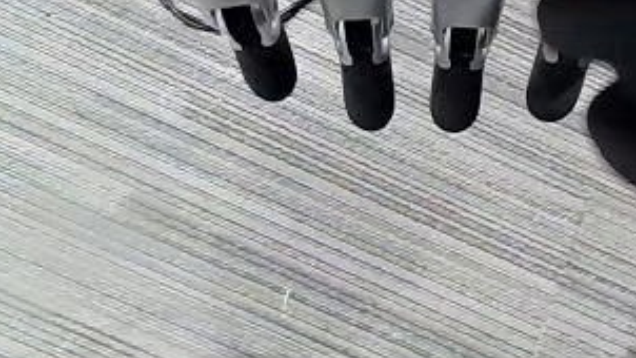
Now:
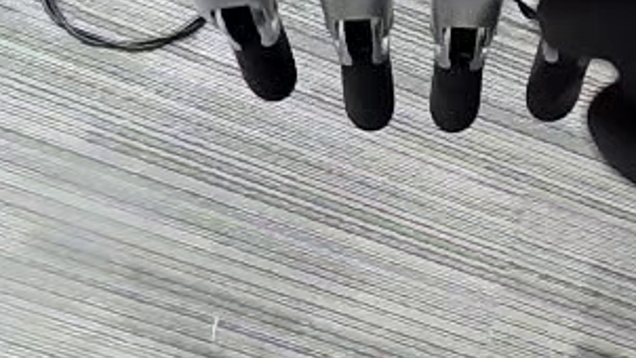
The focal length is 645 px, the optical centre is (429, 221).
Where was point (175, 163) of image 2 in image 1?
[261, 142]
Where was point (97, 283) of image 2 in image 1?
[184, 247]
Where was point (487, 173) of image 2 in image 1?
[552, 174]
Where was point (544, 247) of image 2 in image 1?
[603, 250]
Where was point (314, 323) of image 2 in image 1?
[376, 302]
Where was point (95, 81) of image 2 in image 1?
[194, 61]
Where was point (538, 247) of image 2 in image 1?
[596, 250]
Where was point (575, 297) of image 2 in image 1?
[631, 303]
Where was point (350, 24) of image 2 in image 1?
on the gripper
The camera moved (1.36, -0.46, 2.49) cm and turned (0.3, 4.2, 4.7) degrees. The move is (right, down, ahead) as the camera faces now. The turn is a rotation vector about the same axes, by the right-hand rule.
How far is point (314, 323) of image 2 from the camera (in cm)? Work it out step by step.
Same point in image 1: (376, 302)
Lens distortion: small
Corrected for the turn = (376, 302) rotated by (-0.3, -4.2, -4.7) degrees = (335, 312)
Disparity in x = 335 - 314 = 21 px
Pixels from centre = 335 - 429 = -94 px
Depth = (focal length × move right - pixels from centre × move ahead) / disparity = (645 × 1.36 - (-94) × 2.49) / 21 = (877.2 - (-234.06)) / 21 = 1111.26 / 21 = 52.9 cm
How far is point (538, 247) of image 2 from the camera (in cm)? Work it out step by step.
Same point in image 1: (596, 250)
Lens distortion: small
Corrected for the turn = (596, 250) rotated by (-0.3, -4.2, -4.7) degrees = (548, 241)
Disparity in x = 548 - 538 = 10 px
Pixels from centre = 548 - 429 = 119 px
Depth = (focal length × move right - pixels from centre × move ahead) / disparity = (645 × 1.36 - 119 × 2.49) / 10 = (877.2 - 296.31) / 10 = 580.89 / 10 = 58.1 cm
